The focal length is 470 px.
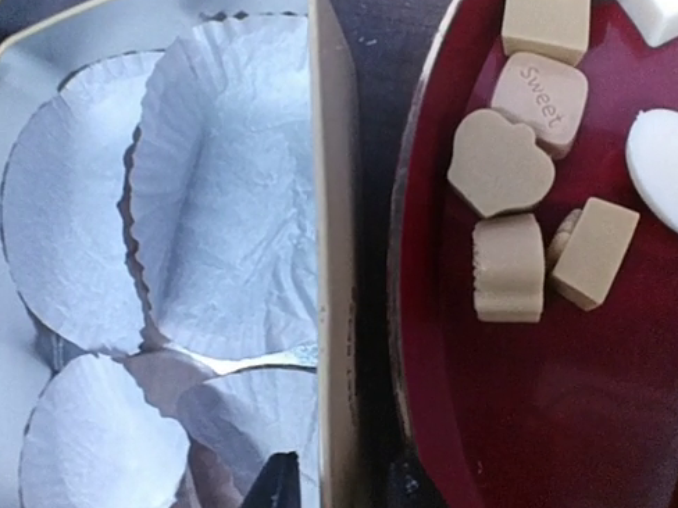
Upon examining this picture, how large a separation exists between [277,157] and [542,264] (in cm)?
7.1

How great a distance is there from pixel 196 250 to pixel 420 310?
2.33 inches

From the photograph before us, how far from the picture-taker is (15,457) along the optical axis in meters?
0.12

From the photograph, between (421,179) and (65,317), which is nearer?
(421,179)

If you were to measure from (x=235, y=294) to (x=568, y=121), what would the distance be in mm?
96

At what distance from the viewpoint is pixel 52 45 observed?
0.12 meters

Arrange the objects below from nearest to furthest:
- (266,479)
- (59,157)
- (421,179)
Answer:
(266,479), (421,179), (59,157)

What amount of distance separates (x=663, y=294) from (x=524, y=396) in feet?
0.15

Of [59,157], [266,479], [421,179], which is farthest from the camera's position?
[59,157]

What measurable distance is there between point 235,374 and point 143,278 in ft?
0.11

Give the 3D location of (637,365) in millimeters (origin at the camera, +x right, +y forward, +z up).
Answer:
(79, 106, -31)

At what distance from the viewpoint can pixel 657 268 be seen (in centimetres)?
10.8

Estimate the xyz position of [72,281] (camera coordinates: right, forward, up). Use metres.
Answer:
(-0.082, 0.130, -0.009)

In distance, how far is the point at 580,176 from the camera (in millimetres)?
116

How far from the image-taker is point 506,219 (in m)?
0.11

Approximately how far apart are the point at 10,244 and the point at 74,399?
52 millimetres

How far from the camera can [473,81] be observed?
0.380 feet

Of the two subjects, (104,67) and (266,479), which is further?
(104,67)

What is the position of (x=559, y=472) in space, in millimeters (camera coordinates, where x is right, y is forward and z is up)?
(58, 107, -59)

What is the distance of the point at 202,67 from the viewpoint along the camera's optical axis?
0.391 feet

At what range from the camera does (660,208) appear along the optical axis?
0.10m

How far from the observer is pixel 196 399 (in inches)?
4.69

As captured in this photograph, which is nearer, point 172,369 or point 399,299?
point 399,299
